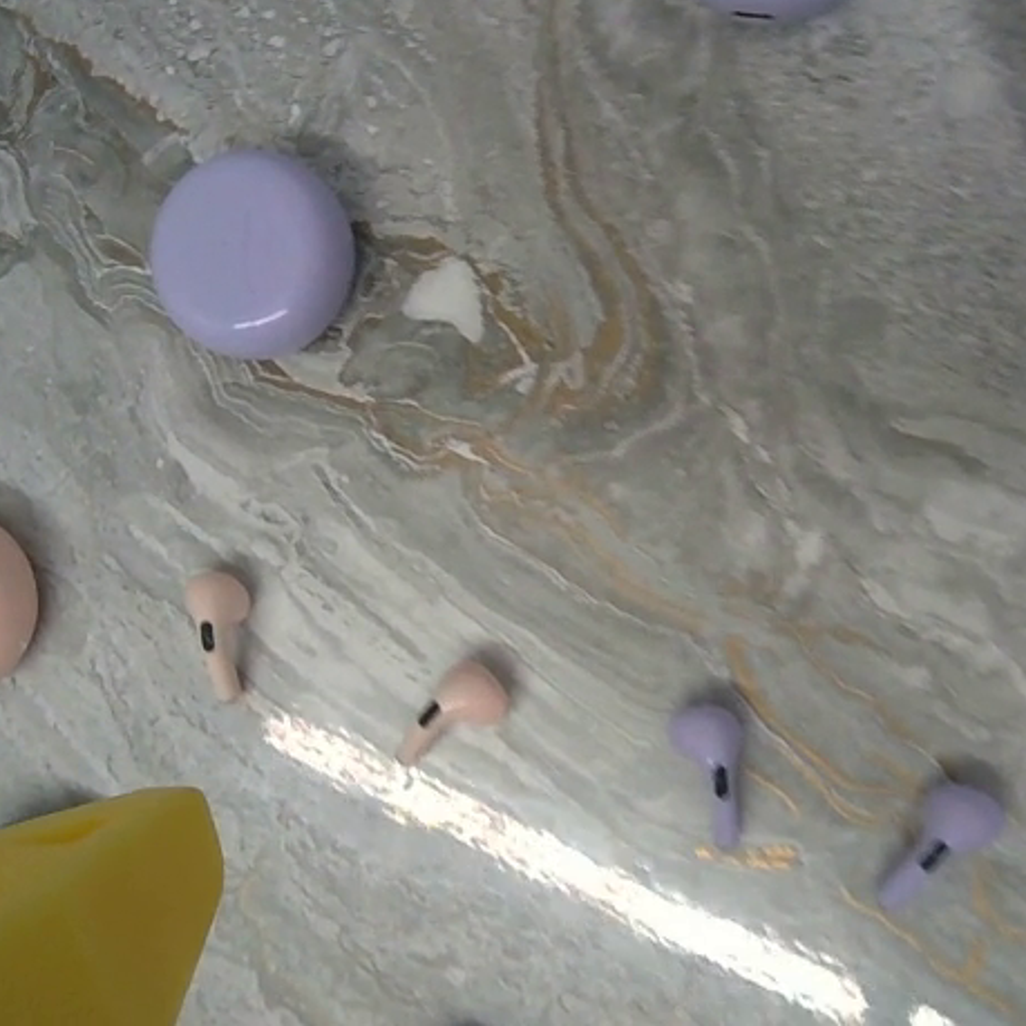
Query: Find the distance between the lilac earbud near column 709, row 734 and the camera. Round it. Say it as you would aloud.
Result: nineteen centimetres
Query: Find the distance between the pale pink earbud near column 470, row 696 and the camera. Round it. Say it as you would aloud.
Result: twenty centimetres
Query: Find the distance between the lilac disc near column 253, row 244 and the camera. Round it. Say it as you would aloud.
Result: twenty centimetres
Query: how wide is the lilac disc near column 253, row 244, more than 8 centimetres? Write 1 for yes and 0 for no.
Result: 0
